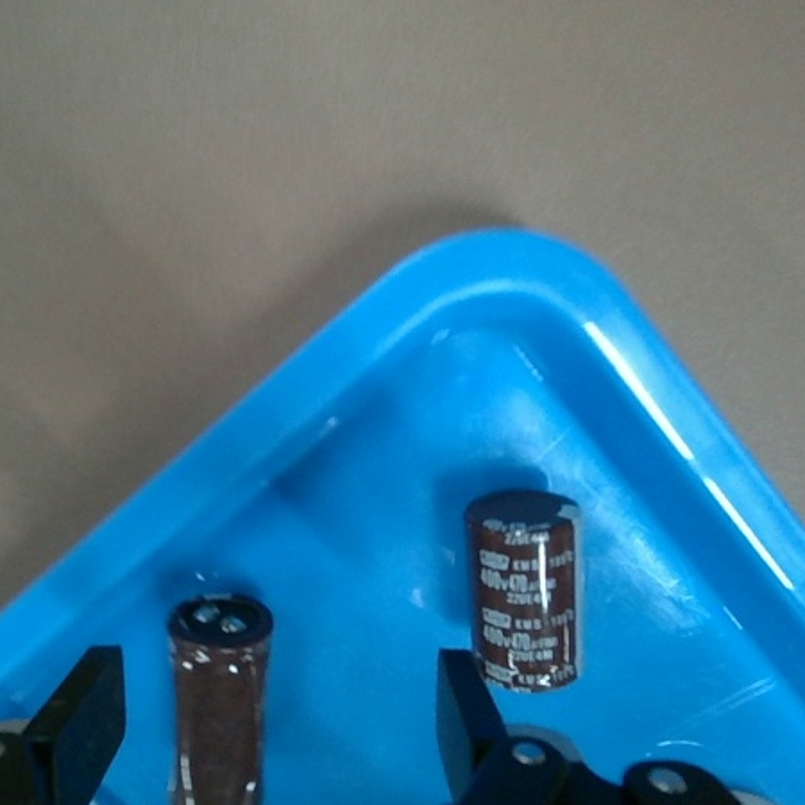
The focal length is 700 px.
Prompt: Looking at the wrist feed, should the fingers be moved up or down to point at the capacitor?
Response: down

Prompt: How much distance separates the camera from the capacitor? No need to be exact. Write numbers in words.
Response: seven inches

